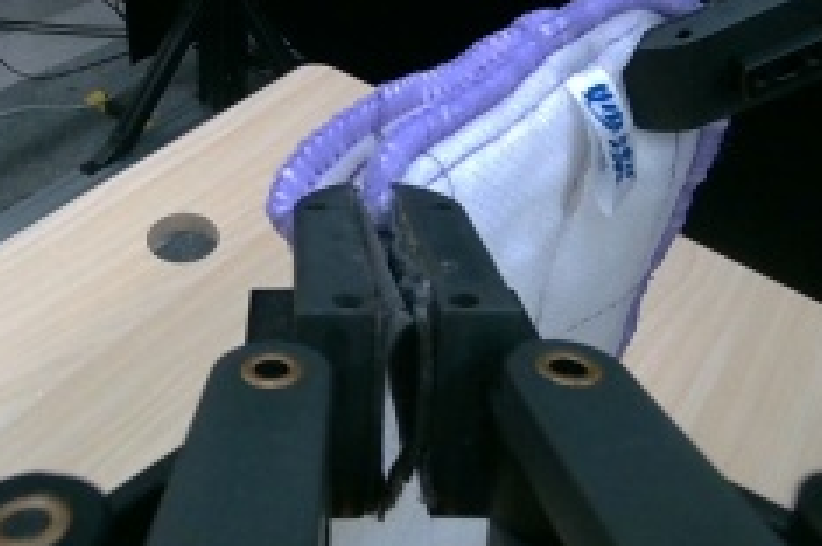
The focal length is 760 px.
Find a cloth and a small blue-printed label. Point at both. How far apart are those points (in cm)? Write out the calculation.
Cloth: at (498, 131), depth ≈ 13.6 cm
Small blue-printed label: at (592, 89), depth ≈ 15.0 cm
Gap across the image ≈ 2.4 cm
Depth gap = 15.0 − 13.6 = 1.4 cm
Total distance = √(gap across the image² + depth gap²) = √(2.4² + 1.4²) = 2.8 cm
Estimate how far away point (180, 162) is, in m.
0.583
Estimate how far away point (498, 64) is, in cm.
14.9
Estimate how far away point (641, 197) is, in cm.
15.2
